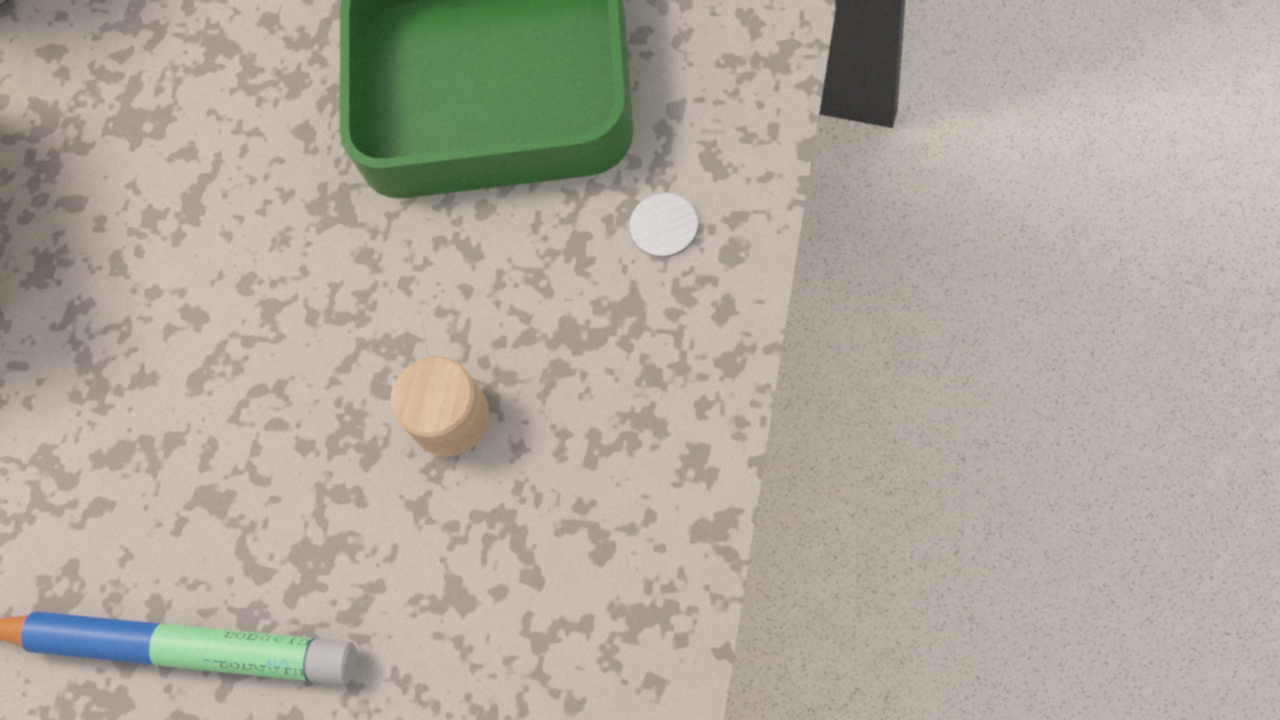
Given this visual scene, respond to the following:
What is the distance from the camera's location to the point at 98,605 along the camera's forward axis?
0.50 metres

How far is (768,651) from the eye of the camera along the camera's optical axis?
1.22m

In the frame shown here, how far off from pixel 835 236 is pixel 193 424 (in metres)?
0.90

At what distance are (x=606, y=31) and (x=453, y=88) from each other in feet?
0.20

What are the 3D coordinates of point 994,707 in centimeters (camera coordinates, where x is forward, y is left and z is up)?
(118.3, -28.3, -27.7)

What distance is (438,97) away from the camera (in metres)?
0.55

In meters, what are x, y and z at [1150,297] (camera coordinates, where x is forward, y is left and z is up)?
(1.283, -0.442, 0.054)

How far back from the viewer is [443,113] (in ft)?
1.79

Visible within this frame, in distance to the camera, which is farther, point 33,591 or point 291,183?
point 291,183

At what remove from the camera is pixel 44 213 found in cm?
55.7

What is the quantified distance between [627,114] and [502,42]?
6.5cm

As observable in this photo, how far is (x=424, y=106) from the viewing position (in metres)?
0.55

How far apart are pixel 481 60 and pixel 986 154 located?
0.88 metres

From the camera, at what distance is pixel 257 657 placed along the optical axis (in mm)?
473

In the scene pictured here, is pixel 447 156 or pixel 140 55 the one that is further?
pixel 140 55

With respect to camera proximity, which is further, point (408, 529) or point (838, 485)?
point (838, 485)

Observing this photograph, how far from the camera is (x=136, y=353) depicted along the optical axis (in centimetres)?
53.1

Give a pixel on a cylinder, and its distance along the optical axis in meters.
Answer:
[440,406], 0.483 meters
